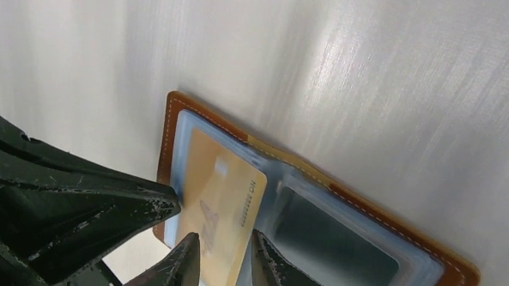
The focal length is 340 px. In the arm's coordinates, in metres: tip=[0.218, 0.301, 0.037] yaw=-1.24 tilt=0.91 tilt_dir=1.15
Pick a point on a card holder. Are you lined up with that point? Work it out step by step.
Card holder: pixel (346, 241)
Going straight down, the gripper lands at: (249, 228)
Error right in the picture ~ 0.047 m
Error up in the picture ~ 0.008 m (measured in the arm's xy plane; from this camera angle, the point appears below the landing spot)
Picture right, in the arm's axes = (cos(yaw), sin(yaw)) = (cos(-1.24), sin(-1.24)) = (0.325, -0.946)
Picture up, in the arm's axes = (-sin(yaw), cos(yaw)) = (0.946, 0.325)
Move = error right * picture right + error up * picture up = 0.047 * (0.325, -0.946) + 0.008 * (0.946, 0.325) = (0.023, -0.042) m
Target = tip + move = (0.218, 0.301) + (0.023, -0.042) = (0.241, 0.259) m
Distance to move = sqrt(0.023**2 + (-0.042)**2) = 0.048 m
Lined up (within 0.02 m)? 0.048 >= 0.02, so no
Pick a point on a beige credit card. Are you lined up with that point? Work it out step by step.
Beige credit card: pixel (223, 188)
Going straight down, the gripper lands at: (249, 228)
Error right in the picture ~ -0.017 m
Error up in the picture ~ 0.016 m
Picture right, in the arm's axes = (cos(yaw), sin(yaw)) = (cos(-1.24), sin(-1.24)) = (0.325, -0.946)
Picture up, in the arm's axes = (-sin(yaw), cos(yaw)) = (0.946, 0.325)
Move = error right * picture right + error up * picture up = -0.017 * (0.325, -0.946) + 0.016 * (0.946, 0.325) = (0.010, 0.021) m
Target = tip + move = (0.218, 0.301) + (0.010, 0.021) = (0.228, 0.322) m
Distance to move = sqrt(0.010**2 + 0.021**2) = 0.023 m
Lined up (within 0.02 m)? 0.023 >= 0.02, so no
